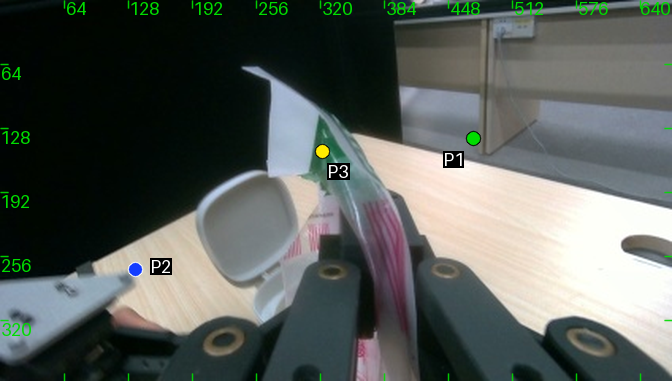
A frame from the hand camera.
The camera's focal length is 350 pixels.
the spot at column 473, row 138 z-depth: 76.4 inches
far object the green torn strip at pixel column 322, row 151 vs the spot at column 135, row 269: the spot at column 135, row 269
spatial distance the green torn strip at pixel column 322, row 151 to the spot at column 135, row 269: 18.7 inches
